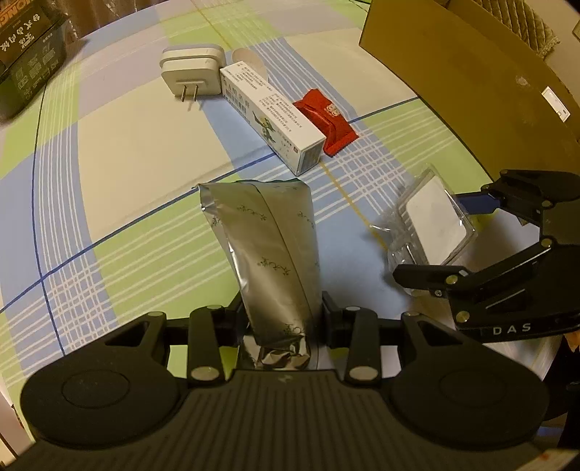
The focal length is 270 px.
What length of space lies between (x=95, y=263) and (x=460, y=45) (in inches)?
16.32

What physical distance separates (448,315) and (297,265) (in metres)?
0.167

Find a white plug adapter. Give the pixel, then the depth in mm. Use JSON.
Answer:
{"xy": [190, 71], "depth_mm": 207}

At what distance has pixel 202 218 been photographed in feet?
0.696

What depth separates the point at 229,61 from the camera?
0.917 ft

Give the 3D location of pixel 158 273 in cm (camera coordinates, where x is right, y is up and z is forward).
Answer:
(-9.9, -3.3, 19.3)

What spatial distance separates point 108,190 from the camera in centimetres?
21.1

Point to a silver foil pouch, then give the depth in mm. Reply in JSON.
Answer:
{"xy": [268, 250], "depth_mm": 119}

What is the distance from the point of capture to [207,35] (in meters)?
0.300

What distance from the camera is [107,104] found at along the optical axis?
0.806ft

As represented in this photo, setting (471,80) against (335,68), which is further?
(335,68)

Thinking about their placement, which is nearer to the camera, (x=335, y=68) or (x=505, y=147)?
(x=505, y=147)

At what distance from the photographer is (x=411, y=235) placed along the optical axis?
16.4 cm

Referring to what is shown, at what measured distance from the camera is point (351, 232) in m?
0.220

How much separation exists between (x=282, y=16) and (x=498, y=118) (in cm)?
34.9

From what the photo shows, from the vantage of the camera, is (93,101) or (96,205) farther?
(93,101)

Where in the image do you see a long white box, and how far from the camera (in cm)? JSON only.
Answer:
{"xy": [272, 116], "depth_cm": 20.5}

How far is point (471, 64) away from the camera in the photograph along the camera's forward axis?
0.641 ft

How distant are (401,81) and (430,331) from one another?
340mm

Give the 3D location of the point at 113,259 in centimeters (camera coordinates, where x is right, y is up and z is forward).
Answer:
(-14.3, -2.4, 19.1)
